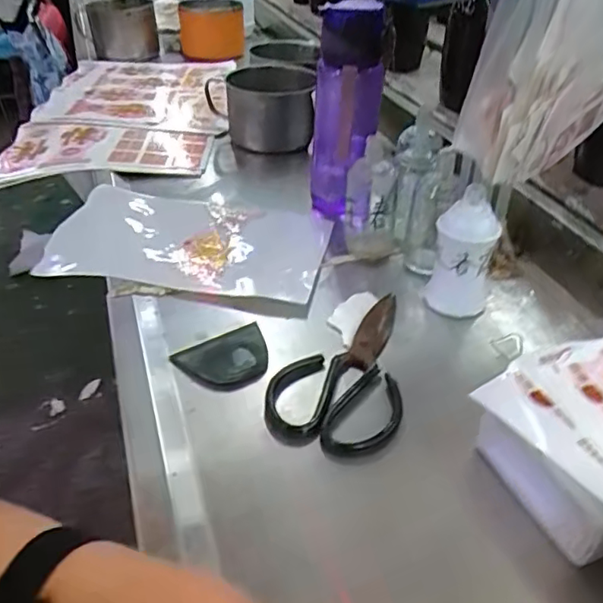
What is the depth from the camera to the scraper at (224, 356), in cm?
49.1
